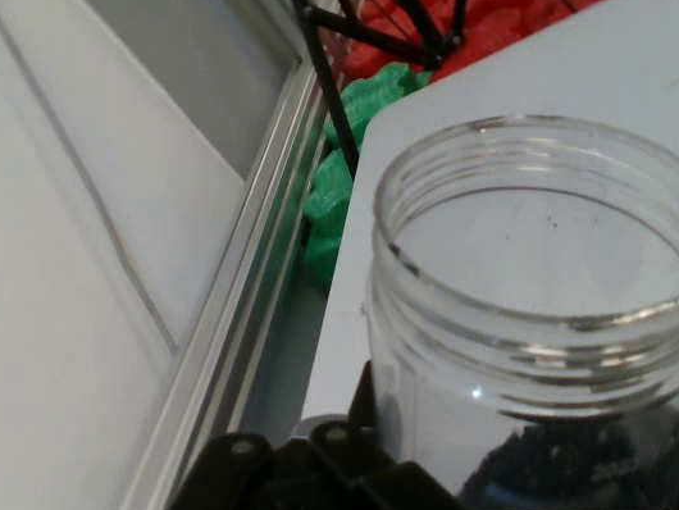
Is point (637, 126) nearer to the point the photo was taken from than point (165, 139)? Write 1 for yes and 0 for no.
1
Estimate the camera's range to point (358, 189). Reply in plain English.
Its depth is about 74.1cm.
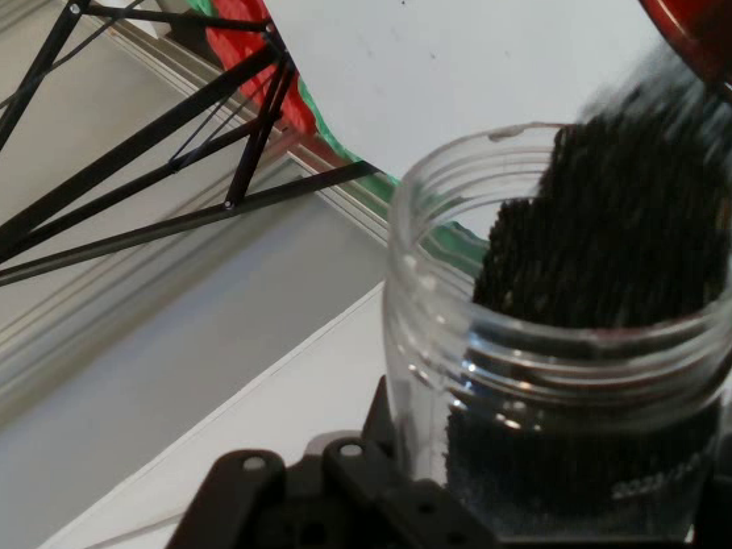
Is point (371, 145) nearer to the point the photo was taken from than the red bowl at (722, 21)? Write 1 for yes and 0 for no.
0
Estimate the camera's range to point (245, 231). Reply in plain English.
Its depth is about 112.0cm.
